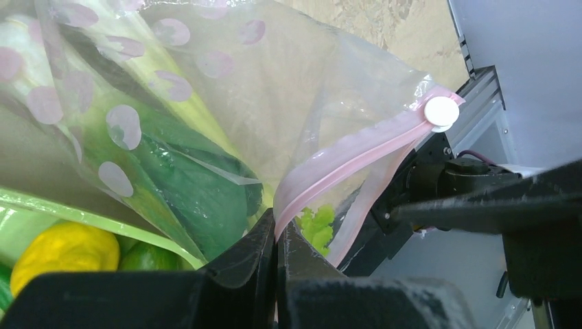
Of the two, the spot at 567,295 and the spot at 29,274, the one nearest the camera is the spot at 567,295.
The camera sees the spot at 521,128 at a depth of 60.4 centimetres.
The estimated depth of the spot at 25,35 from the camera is 24.8 centimetres.
